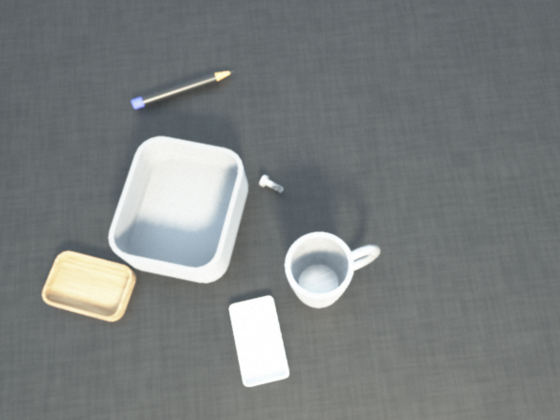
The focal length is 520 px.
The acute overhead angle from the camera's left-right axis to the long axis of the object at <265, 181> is 30 deg.
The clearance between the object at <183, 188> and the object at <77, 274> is 0.5 cm.
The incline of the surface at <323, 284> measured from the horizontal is 0 deg.
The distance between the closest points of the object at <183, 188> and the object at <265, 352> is 4.0 cm.
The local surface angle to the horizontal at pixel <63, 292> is 0 deg.
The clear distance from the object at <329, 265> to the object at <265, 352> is 2.9 cm.
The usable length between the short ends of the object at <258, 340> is 9.4 cm.
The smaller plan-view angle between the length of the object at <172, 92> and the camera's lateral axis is 20 deg.
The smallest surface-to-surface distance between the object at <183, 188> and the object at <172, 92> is 8.2 cm.
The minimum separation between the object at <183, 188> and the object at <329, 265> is 8.1 cm.
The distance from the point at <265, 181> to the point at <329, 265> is 13.7 cm.
